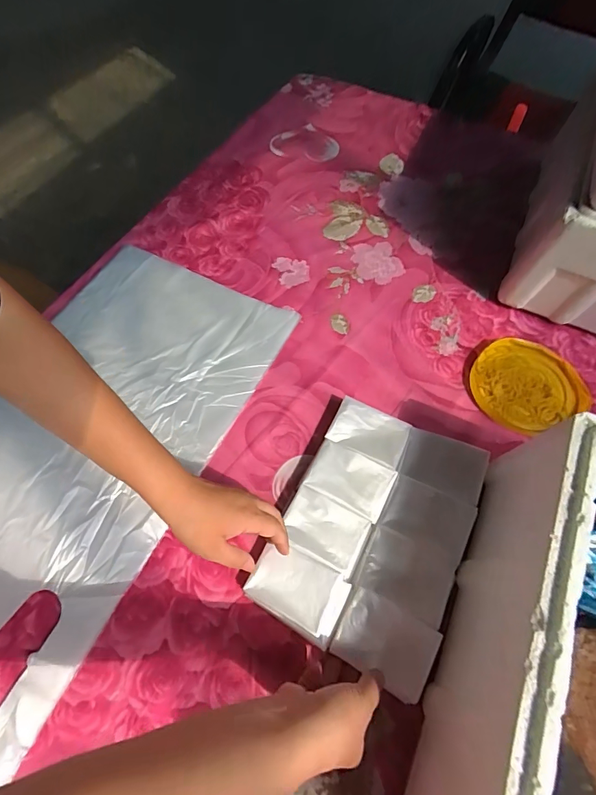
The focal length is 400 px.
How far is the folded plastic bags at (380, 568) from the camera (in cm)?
42.1
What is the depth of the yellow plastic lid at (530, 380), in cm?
52.4
